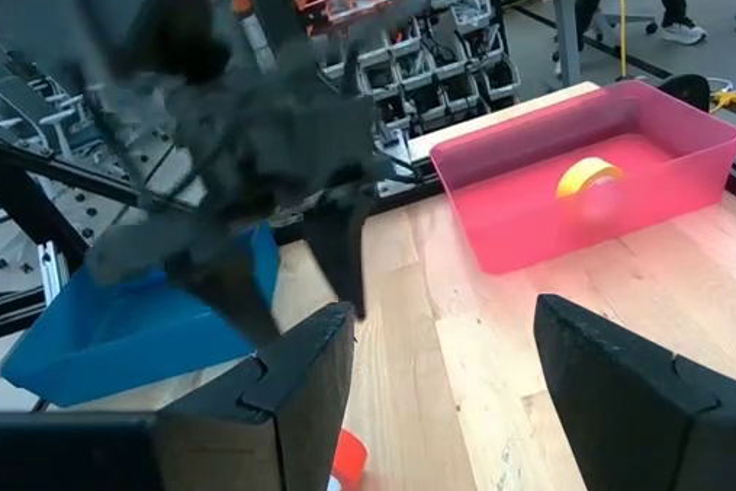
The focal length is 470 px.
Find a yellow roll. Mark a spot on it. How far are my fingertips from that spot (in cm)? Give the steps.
Where the fingertips would meet: at (444, 315), depth ~ 10.9 cm
Yellow roll: at (591, 172), depth ~ 42.5 cm
Forward = object depth - fingertip depth = 42.5 - 10.9 = 31.6 cm
Right of the fingertips ~ 16.4 cm
Down from the fingertips ~ -7.5 cm
Distance = sqrt(forward**2 + right**2 + down**2) = sqrt(31.6**2 + 16.4**2 + (-7.5)**2) = 36.4 cm
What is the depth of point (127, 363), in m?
0.448
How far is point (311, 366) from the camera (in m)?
0.071
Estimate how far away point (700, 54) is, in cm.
254.8
